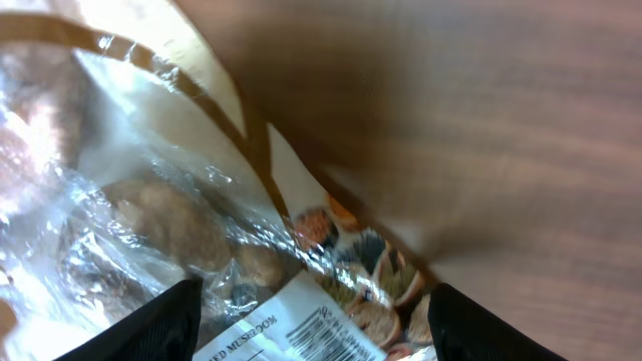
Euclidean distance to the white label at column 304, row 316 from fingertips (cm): 1
